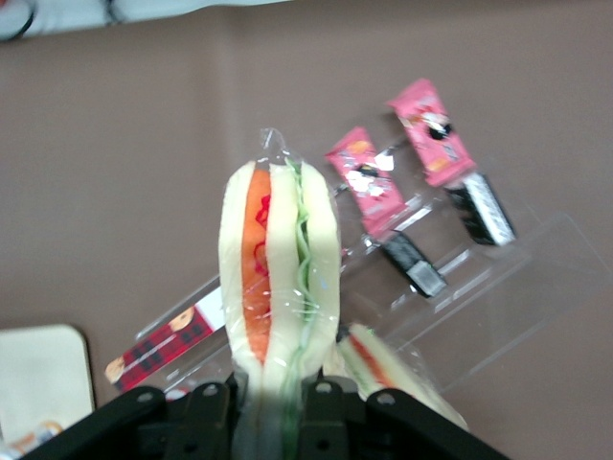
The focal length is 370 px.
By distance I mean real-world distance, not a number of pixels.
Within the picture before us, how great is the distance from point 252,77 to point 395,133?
0.720 feet

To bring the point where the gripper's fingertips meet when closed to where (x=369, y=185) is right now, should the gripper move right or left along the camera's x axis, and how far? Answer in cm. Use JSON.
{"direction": "right", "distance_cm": 8.1}

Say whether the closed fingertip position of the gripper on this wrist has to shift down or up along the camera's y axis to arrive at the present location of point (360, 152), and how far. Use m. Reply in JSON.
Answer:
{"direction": "up", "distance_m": 0.148}

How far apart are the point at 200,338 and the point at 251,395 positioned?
0.341m

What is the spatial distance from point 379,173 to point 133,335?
0.434 metres

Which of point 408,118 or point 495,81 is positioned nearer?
point 408,118

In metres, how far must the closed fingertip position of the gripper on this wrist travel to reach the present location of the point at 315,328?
0.032

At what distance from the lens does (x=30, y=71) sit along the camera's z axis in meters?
0.562

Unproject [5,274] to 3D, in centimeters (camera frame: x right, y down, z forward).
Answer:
(-47.9, 6.9, 57.3)

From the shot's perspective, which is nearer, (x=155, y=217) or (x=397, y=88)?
(x=397, y=88)

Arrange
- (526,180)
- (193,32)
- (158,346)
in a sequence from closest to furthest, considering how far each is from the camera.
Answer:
(158,346), (526,180), (193,32)

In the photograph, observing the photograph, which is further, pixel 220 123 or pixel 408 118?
pixel 220 123

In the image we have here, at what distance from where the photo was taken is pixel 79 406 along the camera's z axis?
566mm

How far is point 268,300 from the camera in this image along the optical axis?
0.444 feet

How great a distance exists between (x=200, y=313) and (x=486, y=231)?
12.83 inches

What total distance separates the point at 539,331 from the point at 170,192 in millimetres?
560

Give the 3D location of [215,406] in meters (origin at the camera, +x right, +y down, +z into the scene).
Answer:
(-0.026, 0.048, 0.101)

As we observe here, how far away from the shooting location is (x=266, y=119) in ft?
1.735

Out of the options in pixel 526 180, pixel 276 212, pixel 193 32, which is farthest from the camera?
pixel 193 32

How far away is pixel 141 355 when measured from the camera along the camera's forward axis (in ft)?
1.441

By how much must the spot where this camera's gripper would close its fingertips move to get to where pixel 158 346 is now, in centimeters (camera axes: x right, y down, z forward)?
(-17.1, 8.5, 28.2)

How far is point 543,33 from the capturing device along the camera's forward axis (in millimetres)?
492

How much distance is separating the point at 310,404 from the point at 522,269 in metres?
0.495

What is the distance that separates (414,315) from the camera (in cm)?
51.7

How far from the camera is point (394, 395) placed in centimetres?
10.3

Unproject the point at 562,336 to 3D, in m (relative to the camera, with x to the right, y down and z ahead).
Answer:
(0.345, 0.146, 0.501)

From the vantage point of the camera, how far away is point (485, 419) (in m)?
0.514
